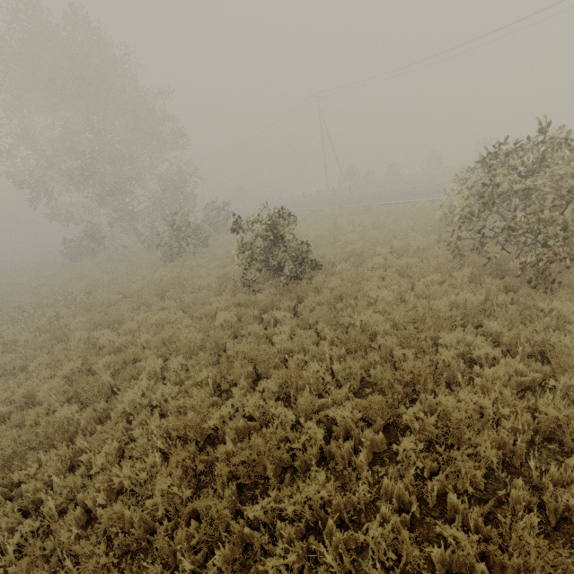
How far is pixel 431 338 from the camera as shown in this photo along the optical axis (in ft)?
20.1

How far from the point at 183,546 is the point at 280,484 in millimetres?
1264

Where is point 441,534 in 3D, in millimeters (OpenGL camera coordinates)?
(1699, -2713, -3151)

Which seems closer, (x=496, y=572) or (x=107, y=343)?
(x=496, y=572)

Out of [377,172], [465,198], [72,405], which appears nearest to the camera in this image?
[72,405]

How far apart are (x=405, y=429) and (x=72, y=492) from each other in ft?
17.3

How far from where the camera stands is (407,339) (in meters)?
5.78

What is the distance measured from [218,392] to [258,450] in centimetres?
229

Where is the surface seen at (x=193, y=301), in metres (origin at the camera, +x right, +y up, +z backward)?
(-3.44, -0.53, -10.59)

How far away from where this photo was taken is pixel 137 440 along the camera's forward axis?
466cm

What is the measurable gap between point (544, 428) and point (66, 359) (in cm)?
1030

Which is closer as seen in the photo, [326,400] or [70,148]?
[326,400]

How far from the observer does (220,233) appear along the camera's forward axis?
2489 cm

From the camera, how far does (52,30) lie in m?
20.6

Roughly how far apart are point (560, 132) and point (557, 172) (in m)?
1.36

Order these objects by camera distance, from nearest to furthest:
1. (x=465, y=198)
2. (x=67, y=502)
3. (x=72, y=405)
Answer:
(x=67, y=502)
(x=72, y=405)
(x=465, y=198)

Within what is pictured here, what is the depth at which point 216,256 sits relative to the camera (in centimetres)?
1568

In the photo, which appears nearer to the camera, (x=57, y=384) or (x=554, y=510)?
(x=554, y=510)

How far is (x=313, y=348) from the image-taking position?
6.26 meters

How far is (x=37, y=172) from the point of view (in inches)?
1020

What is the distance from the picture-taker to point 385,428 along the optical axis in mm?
4502

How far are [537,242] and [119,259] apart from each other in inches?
988

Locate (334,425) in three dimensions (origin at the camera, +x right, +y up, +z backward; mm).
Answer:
(719, -2082, -4324)
